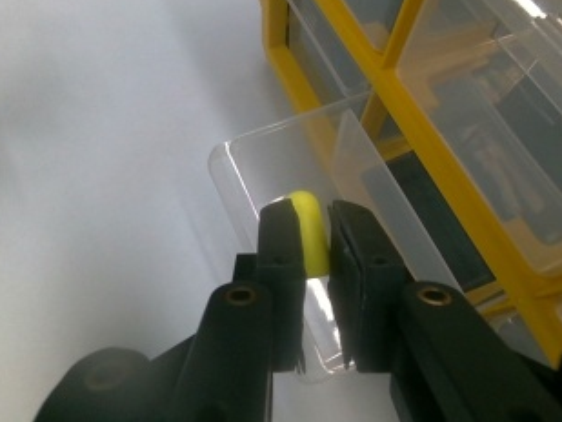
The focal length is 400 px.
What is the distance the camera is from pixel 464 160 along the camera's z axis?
0.559 feet

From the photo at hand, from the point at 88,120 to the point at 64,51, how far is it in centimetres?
8.0

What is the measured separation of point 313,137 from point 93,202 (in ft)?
0.579

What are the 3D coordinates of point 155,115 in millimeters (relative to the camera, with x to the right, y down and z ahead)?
(-102, -78, 321)

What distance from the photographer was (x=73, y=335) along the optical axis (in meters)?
0.254

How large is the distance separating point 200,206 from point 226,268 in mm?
51

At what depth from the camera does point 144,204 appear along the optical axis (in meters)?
0.291

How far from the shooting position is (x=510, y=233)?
159mm

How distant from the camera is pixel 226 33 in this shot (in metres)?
0.356

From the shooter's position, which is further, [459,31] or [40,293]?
[40,293]

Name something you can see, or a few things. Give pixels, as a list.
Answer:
- pulled-out clear plastic drawer [293, 164]

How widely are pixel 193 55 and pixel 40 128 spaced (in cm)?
13.9

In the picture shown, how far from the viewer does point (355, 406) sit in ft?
0.797

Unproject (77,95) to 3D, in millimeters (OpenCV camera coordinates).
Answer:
(-170, -97, 326)

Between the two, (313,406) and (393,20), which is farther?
(313,406)

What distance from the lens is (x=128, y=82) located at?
0.333 m

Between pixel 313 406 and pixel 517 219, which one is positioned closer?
pixel 517 219

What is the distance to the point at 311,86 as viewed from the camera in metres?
0.303
